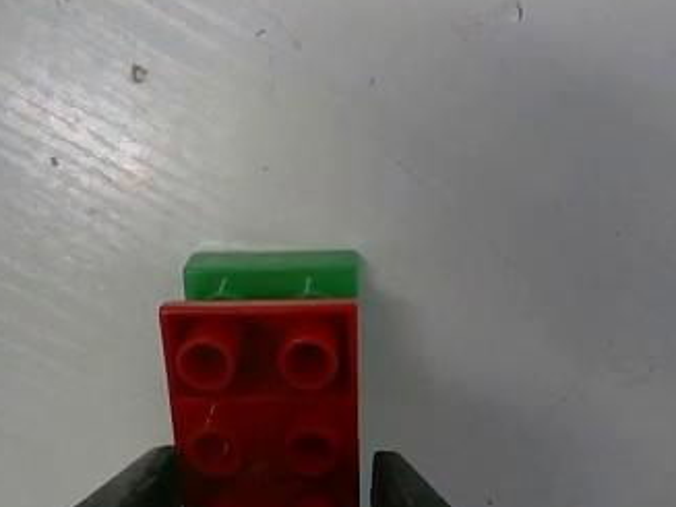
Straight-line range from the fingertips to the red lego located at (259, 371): 0.023 m.
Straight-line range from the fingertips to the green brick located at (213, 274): 0.037 m.
